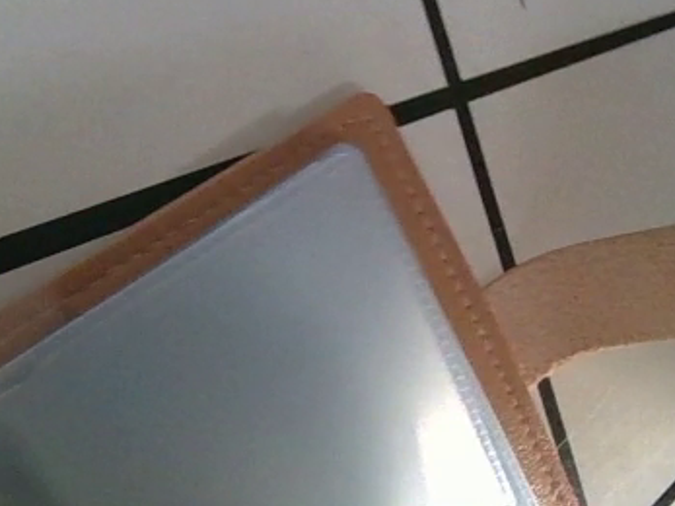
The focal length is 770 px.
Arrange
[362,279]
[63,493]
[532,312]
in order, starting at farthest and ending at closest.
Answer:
[532,312] > [362,279] > [63,493]

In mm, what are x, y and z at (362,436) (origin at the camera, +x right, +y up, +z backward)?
(4, -27, -110)

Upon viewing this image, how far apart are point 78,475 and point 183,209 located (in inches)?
1.41

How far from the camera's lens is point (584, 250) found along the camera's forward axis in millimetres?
134

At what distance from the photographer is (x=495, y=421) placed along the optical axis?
0.425 ft

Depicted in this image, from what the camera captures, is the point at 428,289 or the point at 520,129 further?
the point at 520,129

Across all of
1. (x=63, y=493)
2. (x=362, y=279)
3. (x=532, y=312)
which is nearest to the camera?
(x=63, y=493)

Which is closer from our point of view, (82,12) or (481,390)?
(82,12)

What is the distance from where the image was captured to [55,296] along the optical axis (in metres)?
0.093

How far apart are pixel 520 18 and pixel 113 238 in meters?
0.091

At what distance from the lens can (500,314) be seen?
0.137 meters

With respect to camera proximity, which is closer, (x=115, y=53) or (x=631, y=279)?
(x=115, y=53)

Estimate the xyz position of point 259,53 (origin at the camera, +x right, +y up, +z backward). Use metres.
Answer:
(-0.011, 0.029, -0.113)

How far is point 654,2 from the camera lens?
0.177m

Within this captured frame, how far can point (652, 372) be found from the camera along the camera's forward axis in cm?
16.7

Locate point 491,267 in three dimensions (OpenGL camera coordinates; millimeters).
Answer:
(28, -3, -139)

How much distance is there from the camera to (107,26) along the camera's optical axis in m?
0.100

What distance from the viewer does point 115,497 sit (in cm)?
8.9

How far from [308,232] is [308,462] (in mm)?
32

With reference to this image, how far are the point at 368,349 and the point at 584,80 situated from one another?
83 mm

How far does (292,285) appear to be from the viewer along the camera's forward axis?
0.353ft

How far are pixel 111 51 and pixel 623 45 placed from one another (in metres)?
0.116
